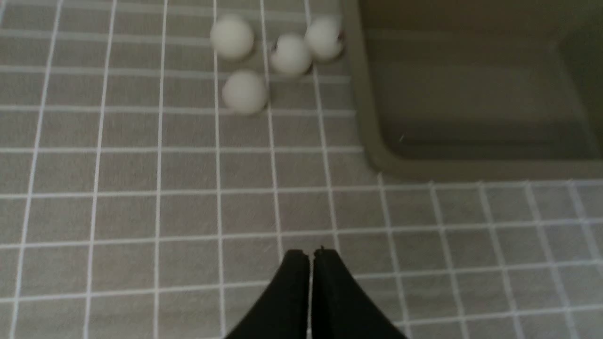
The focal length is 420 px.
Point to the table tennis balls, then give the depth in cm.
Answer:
(244,91), 38.9 cm

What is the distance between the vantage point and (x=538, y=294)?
378 mm

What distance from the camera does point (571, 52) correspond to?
46.3 cm

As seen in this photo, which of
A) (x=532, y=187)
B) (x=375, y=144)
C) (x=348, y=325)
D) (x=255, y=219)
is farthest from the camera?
(x=532, y=187)

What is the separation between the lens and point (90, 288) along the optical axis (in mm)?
322

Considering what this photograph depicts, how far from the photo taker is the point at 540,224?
0.408 metres

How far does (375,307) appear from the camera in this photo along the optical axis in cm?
8.6

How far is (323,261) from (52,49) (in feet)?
1.316

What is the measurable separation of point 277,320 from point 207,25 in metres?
0.417

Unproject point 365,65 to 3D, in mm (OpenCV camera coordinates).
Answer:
(49, -88, 341)

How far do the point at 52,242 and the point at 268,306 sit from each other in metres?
0.309

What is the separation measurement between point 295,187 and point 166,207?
0.365 ft

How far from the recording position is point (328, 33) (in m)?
0.416

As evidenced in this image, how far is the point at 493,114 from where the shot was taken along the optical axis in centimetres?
45.1

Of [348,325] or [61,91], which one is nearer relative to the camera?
[348,325]

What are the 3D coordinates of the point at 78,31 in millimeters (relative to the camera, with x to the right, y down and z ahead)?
(-216, -138, 411)

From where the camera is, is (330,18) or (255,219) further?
(330,18)

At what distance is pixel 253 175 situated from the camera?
379 mm
